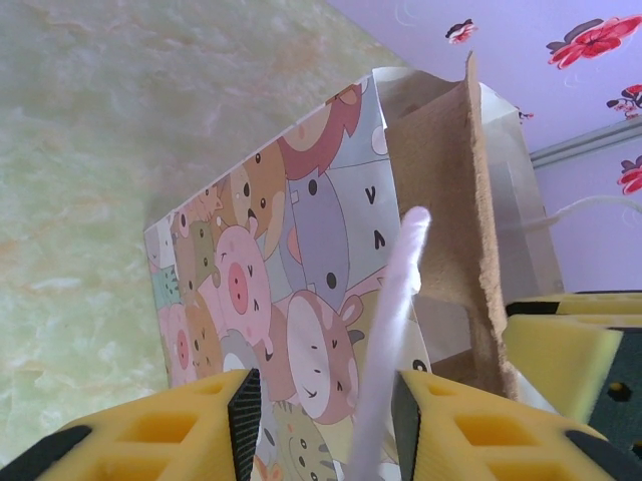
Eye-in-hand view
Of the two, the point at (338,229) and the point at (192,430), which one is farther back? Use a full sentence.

Ranking the point at (338,229) and the point at (192,430) by depth, the farther comes out as the point at (338,229).

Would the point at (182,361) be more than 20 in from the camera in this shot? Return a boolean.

false

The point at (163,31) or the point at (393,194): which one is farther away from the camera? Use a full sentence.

As for the point at (163,31) and the point at (393,194), the farther away is the point at (163,31).

